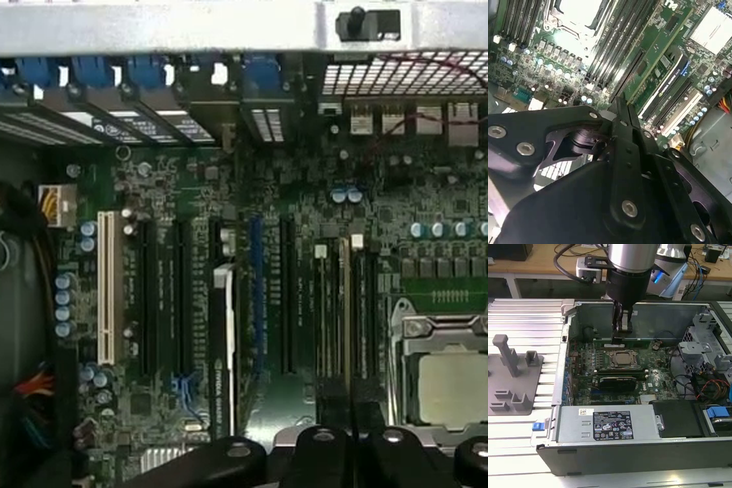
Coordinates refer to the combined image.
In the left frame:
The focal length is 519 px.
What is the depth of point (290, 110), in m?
0.215
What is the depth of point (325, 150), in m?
0.309
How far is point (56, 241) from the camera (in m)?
0.300
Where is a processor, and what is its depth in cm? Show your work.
Position in the image: (454, 384)
Endpoints: (456, 346), (456, 430)
Size in the image = 430 - 346 = 84 px
True size: about 4.8 cm
Depth = focal length * true size / size in the image = 519 * 4.8 / 84 = 29.7 cm
